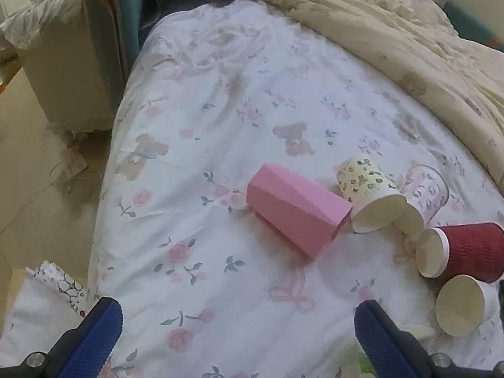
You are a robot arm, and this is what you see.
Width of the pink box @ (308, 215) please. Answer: 5.6 cm
